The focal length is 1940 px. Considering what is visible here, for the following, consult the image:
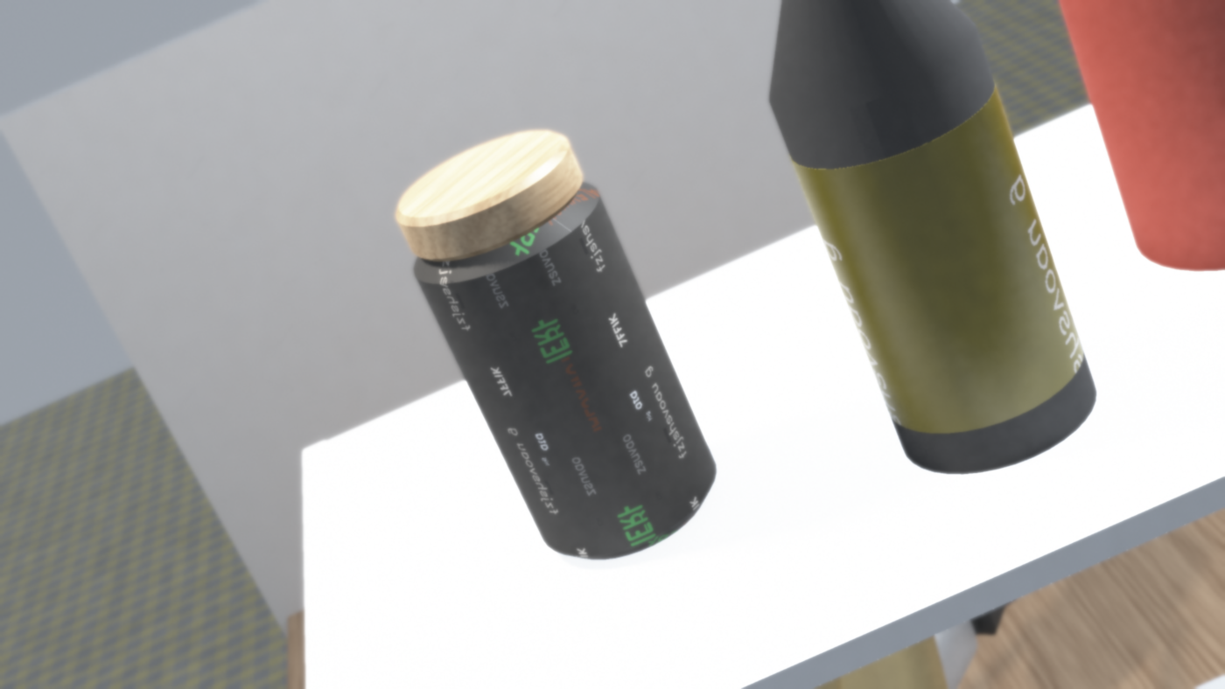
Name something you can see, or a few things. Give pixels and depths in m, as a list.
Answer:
- jar (557, 345): 0.570 m

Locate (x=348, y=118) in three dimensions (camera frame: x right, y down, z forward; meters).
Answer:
(-0.241, -0.207, 1.778)

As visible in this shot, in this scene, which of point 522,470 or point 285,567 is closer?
point 522,470

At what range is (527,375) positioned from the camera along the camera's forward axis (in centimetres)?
57.5

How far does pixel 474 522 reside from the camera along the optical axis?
667 millimetres

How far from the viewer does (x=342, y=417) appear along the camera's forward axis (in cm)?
188.3

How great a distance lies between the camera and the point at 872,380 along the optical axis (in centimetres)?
64.5

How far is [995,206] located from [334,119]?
1300mm

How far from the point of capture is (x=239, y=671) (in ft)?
11.668

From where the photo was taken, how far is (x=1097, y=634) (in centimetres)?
143.0

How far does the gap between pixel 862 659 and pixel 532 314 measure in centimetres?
13.7

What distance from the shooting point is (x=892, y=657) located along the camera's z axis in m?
0.992

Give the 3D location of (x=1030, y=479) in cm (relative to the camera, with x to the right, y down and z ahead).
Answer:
(12.0, 3.9, 55.6)

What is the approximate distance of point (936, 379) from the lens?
0.558 metres

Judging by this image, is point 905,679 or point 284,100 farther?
point 284,100

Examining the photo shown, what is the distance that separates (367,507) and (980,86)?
29.2 cm

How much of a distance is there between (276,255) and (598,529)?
1.264 m

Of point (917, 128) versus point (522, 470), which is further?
point (522, 470)
